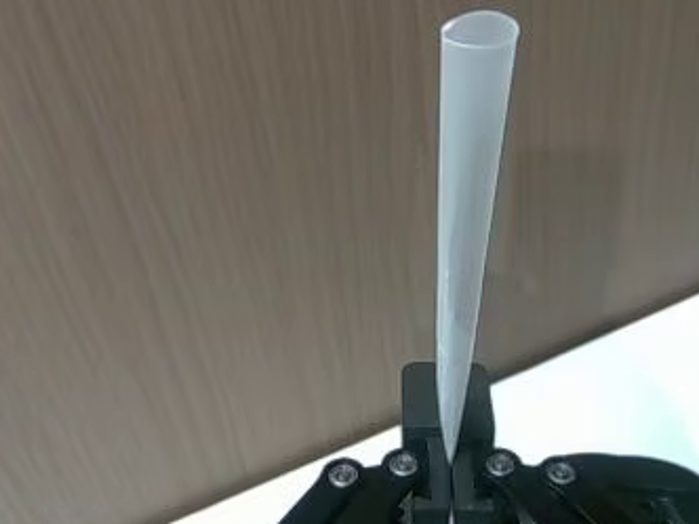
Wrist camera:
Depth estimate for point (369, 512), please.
It's about 14.9 centimeters away.

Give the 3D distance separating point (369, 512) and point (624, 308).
~33.5 centimeters

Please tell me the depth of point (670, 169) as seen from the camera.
39.9 centimeters.

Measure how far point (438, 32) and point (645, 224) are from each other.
It's about 17.5 centimeters.

